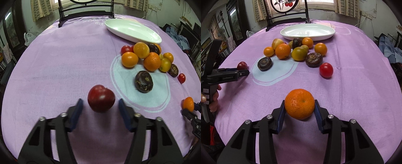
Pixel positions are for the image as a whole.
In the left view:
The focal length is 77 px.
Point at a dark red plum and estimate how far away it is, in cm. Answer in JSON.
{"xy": [101, 98], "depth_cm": 9.2}
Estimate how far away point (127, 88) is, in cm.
13.5
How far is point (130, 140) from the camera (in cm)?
8.5
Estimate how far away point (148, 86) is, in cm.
11.9
